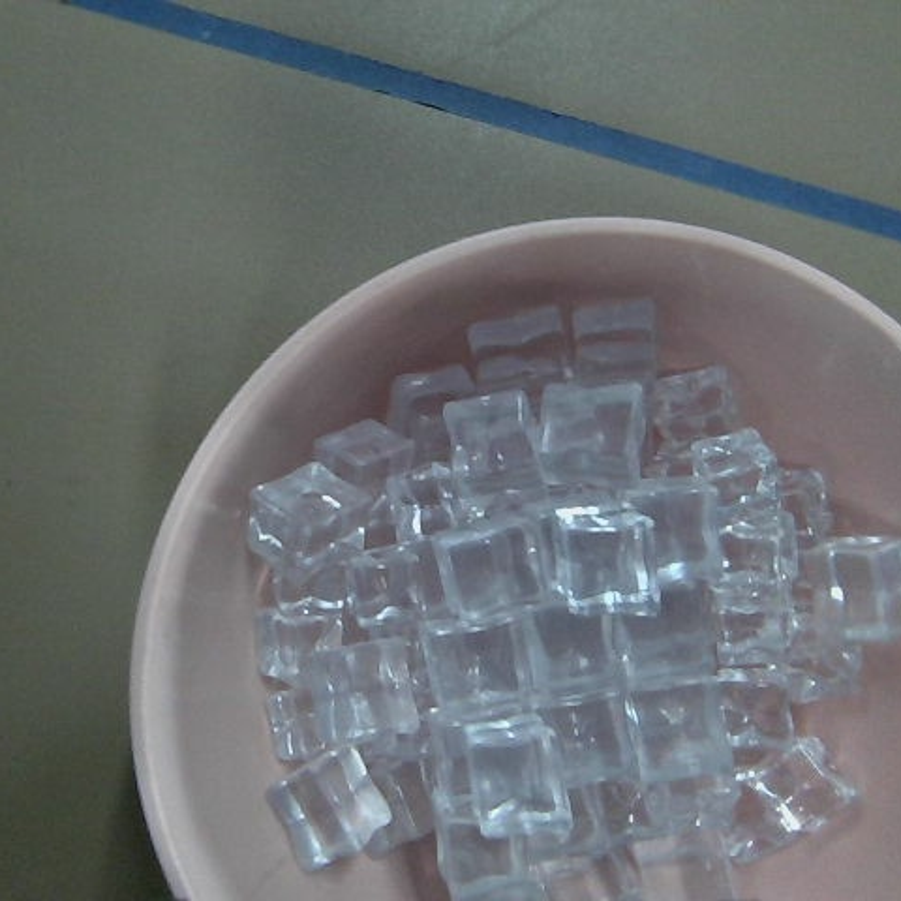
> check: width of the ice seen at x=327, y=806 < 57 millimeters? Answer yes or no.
yes
